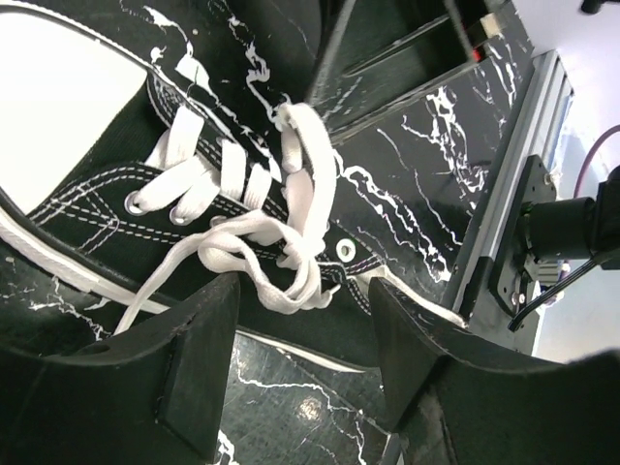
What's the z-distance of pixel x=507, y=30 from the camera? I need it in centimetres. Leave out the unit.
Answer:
46
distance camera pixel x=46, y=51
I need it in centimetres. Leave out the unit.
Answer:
13
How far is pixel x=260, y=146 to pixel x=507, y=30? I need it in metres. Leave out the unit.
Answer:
0.41
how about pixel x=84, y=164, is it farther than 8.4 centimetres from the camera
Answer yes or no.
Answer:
yes
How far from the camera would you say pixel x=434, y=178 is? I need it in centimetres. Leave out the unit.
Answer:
33
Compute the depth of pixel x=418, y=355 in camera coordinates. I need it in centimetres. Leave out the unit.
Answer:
8
